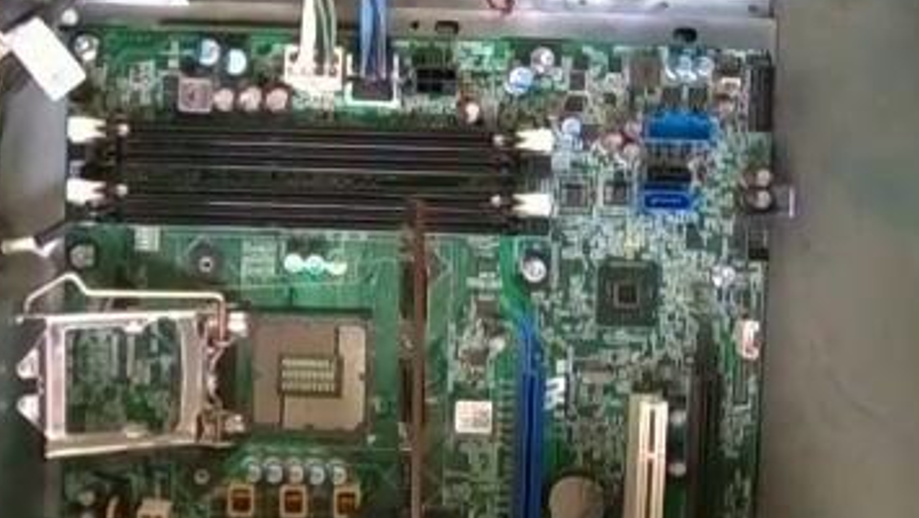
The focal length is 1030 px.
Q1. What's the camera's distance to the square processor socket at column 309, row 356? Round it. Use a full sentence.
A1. From where the picture was taken, the square processor socket at column 309, row 356 is about 35 cm away.

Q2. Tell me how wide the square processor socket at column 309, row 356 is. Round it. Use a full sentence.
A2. The square processor socket at column 309, row 356 has a width of 4 cm.

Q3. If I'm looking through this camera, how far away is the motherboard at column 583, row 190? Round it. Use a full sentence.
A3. The camera is separated from the motherboard at column 583, row 190 by 35 cm.

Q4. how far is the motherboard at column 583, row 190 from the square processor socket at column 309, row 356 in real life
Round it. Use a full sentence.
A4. The straight-line distance between the square processor socket at column 309, row 356 and the motherboard at column 583, row 190 is 11 cm.

